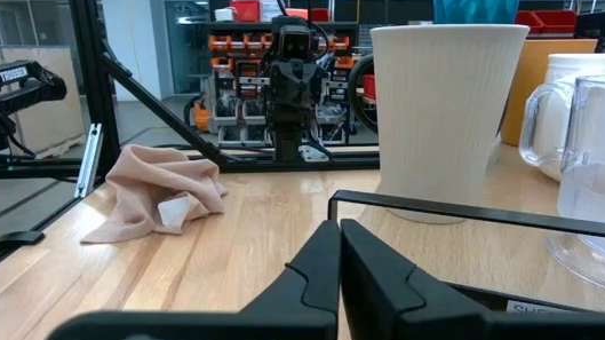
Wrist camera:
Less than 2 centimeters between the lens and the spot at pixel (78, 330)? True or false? false
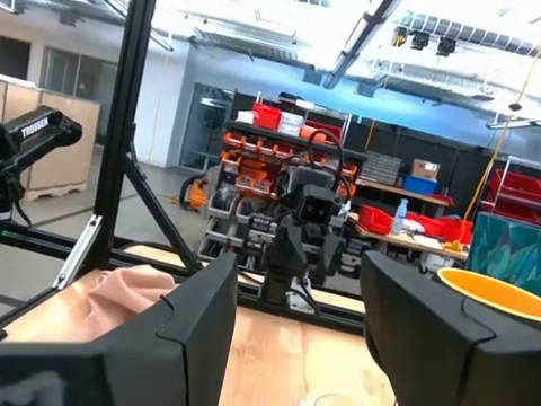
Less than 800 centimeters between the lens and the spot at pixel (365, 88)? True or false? true
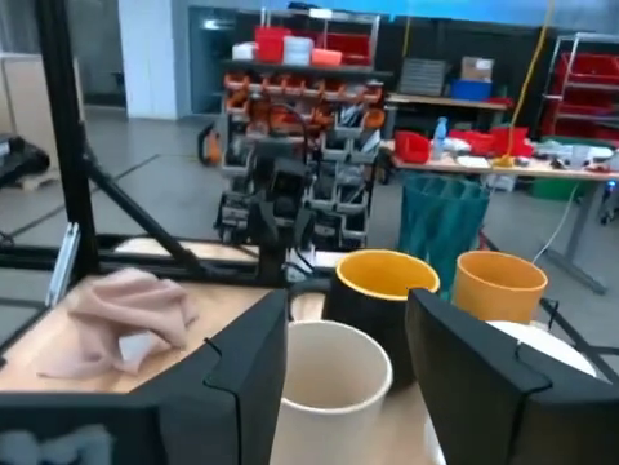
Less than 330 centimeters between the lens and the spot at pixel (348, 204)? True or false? true
